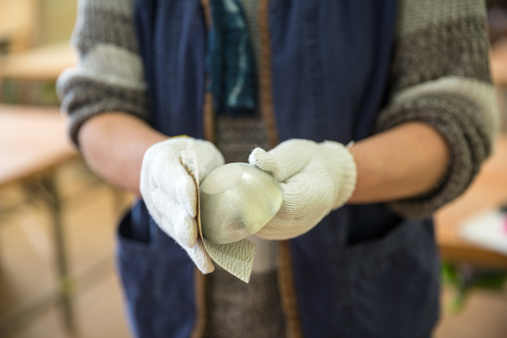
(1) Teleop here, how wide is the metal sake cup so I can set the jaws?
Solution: ~3.8 inches
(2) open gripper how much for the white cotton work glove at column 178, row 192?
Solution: ~4.1 inches
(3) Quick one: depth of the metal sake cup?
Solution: ~26.5 inches
